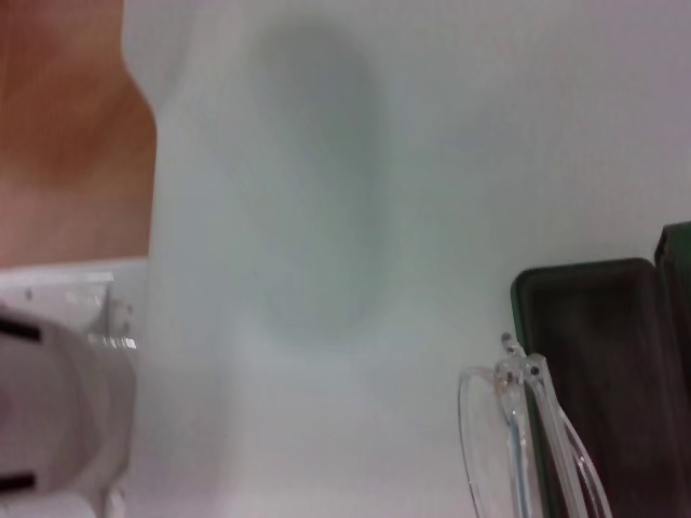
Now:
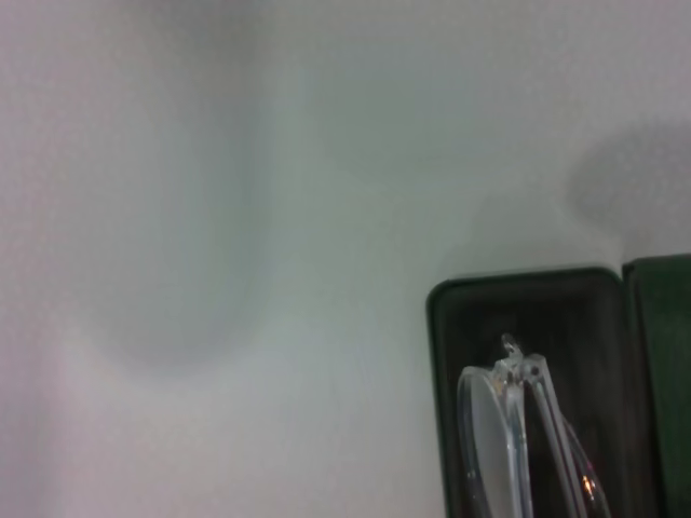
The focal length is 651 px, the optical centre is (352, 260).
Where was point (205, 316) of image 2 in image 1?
[338, 297]
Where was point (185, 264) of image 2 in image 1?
[322, 260]
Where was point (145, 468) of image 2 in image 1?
[294, 411]
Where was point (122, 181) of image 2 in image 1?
[277, 202]
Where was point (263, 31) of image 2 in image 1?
[377, 98]
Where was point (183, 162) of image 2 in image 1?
[320, 188]
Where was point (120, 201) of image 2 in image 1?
[275, 215]
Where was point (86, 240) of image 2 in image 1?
[251, 243]
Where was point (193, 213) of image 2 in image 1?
[328, 223]
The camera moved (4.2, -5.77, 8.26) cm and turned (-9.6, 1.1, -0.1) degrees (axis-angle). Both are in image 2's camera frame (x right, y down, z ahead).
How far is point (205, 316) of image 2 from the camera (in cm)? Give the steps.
In image 1: (338, 297)
Lens distortion: small
Without the rotation = (338, 297) rotated by (9.6, -1.1, 0.1) degrees = (325, 188)
Shift in y = 188 - 316 = -128 px
Pixels from centre = 188 - 260 = -72 px
Depth = (focal length · move down - pixels from centre · move ahead) / shift = (651 · (-5.77) - (-72) · 8.26) / (-128) = (-3756.27 - (-594.72)) / (-128) = -3161.55 / (-128) = 24.7 cm
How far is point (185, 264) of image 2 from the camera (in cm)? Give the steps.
In image 1: (322, 260)
Lens distortion: small
Without the rotation = (322, 260) rotated by (9.6, -1.1, 0.1) degrees = (309, 150)
Shift in x = 309 - 185 = 124 px
Pixels from centre = 309 - 352 = -43 px
Depth = (focal length · move right - pixels from centre · move ahead) / shift = (651 · 4.2 - (-43) · 8.26) / 124 = (2734.2 - (-355.18)) / 124 = 3089.38 / 124 = 24.9 cm
